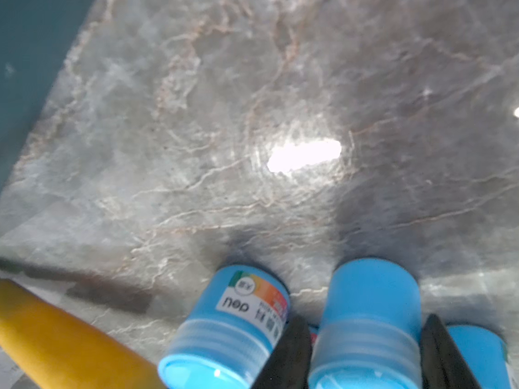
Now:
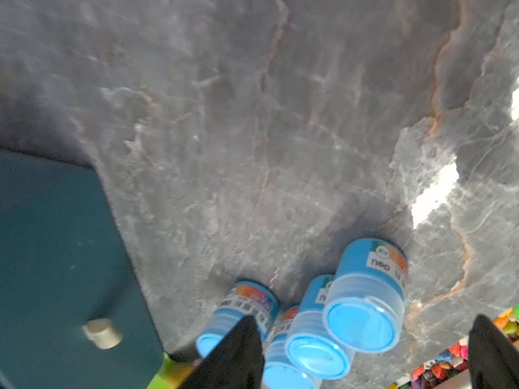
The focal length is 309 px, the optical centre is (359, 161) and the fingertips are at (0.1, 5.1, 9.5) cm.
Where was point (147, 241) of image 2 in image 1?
[119, 122]
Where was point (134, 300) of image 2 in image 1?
out of view
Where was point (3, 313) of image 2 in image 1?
out of view
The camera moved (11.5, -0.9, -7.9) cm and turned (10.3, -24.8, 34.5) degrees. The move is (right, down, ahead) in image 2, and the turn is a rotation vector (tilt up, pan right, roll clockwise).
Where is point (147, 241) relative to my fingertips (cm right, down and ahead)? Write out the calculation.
In image 1: (119, 122)
Lens distortion: small
With the camera's turn undone = (119, 122) rotated by (-10.3, 24.8, -34.5) degrees = (309, 261)
Parallax in x = 309 - 147 = 162 px
Pixels from centre = 309 - 359 = -50 px
Depth = (focal length × move right - pixels from centre × move ahead) / parallax = (309 × 11.5 - (-50) × (-7.9)) / 162 = (3553.5 - 395) / 162 = 3158.5 / 162 = 19.5 cm
Right of the camera ≈ -13.5 cm
Down from the camera ≈ 4.7 cm
From the fingertips = (right, down, depth) - fingertips = (-13.5, 4.7, 19.5) - (0.1, 5.1, 9.5) = (-13.6, -0.4, 10.0) cm
Between the fingers? no
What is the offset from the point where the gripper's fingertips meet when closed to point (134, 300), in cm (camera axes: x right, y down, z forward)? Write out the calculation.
In image 1: out of view, so can't triangulate
Depth by eye ≈ 21.4 cm
Right of the camera ≈ -15.7 cm
Down from the camera ≈ 9.0 cm
From the fingertips = (right, down, depth) - fingertips = (-15.7, 9.0, 21.4) - (0.1, 5.1, 9.5) = (-15.8, 3.9, 11.9) cm
Between the fingers? no
